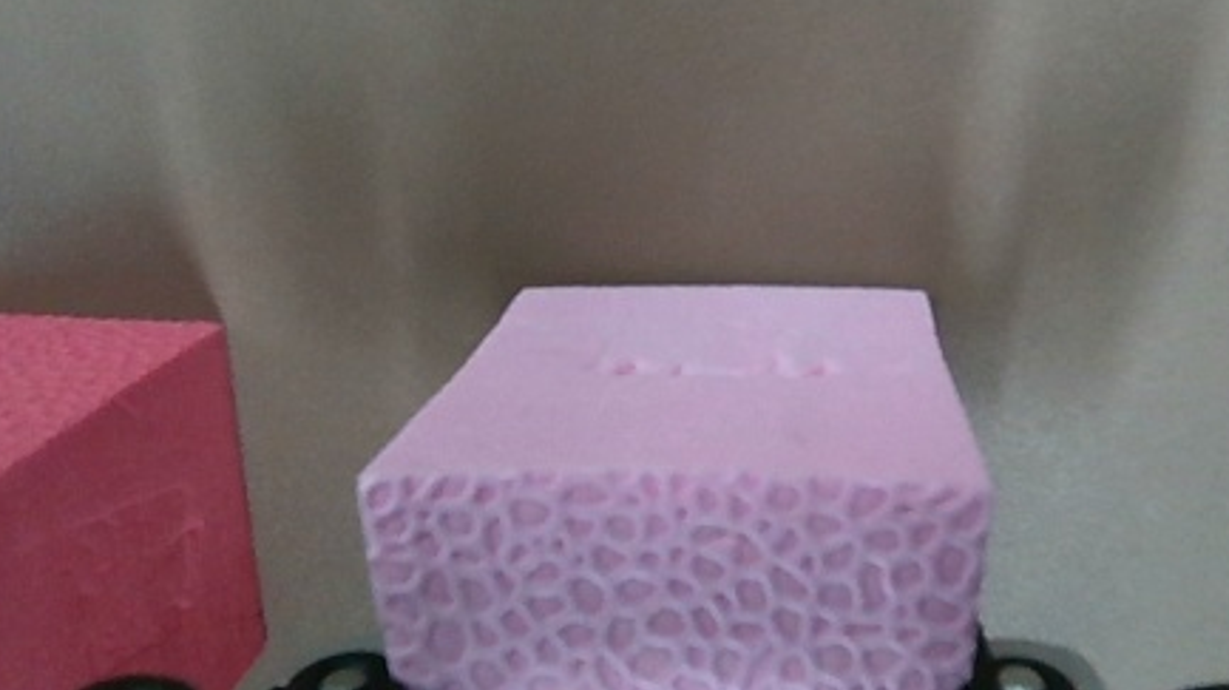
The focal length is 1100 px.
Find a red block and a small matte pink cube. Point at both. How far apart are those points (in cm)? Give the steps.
Red block: at (55, 506), depth: about 13.9 cm
Small matte pink cube: at (679, 526), depth: about 10.4 cm
Gap in the image plane: about 8.3 cm
Depth gap = 13.9 - 10.4 = 3.5 cm
Straight-line distance = sqrt(gap in the image plane^2 + depth gap^2) = sqrt(8.3^2 + 3.5^2) = 9.0 cm
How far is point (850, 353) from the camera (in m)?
0.14
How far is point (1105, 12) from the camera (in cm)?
15.2
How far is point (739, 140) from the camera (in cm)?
16.1
